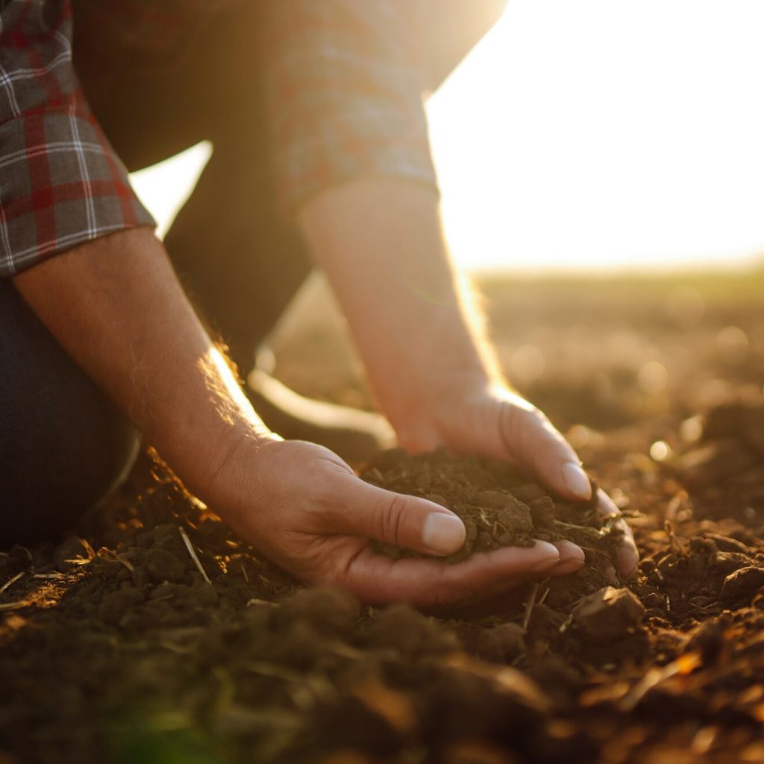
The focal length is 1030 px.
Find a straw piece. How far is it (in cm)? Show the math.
Pixel: (193, 553)
Edge pixels: (179, 526), (208, 583)
Size in the image = √((208 - 179)² + (583 - 526)²) = 64 px
True size ≈ 3.0 cm
Distance = focal length · true size / size in the image = 1030 · 3.0 / 64 = 48.3 cm
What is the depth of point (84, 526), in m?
0.565
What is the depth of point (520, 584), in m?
0.467
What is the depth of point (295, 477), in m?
0.456
